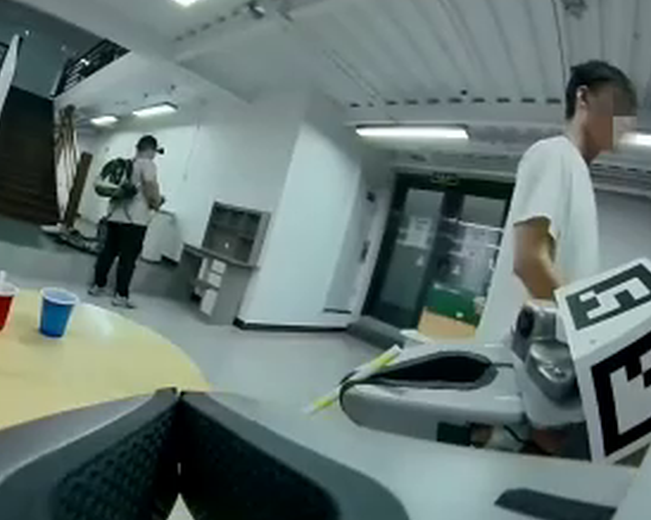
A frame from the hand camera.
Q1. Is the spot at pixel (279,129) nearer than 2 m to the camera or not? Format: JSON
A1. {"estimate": false}

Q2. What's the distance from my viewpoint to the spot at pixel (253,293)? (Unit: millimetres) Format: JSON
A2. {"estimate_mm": 4108}

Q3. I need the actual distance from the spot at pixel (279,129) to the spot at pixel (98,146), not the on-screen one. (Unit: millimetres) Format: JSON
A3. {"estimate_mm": 3446}

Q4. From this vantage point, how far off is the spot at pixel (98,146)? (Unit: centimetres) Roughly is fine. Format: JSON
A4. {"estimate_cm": 513}

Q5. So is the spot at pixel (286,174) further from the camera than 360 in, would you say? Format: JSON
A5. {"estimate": false}

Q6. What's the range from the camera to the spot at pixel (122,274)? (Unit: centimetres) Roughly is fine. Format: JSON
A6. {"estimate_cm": 324}

